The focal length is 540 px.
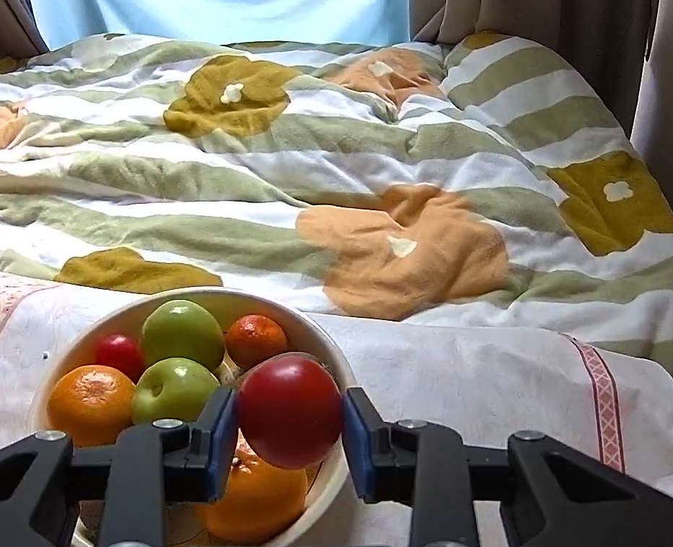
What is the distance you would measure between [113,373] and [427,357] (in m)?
0.206

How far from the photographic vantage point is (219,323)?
362 millimetres

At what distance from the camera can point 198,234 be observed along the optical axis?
0.716 m

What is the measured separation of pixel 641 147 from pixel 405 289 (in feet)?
3.077

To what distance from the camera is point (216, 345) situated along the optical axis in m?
0.323

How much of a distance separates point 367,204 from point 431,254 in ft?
0.465

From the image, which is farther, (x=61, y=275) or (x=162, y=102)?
(x=162, y=102)

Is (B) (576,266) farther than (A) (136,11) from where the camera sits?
No

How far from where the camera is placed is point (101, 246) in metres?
0.741

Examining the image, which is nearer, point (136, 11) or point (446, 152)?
point (446, 152)

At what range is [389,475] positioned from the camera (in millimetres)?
98

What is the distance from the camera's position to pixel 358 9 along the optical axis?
1354 mm

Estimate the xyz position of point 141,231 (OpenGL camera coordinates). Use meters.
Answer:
(-0.282, 0.061, -0.744)

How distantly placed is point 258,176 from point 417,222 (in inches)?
10.16

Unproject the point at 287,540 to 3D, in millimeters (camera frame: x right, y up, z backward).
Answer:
(-22, -129, -238)

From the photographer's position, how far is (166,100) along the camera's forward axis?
38.85 inches

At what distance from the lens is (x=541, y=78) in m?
0.934

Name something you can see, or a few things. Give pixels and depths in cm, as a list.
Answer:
- red tomato (291, 410): 13.3 cm
- bowl (327, 482): 26.3 cm
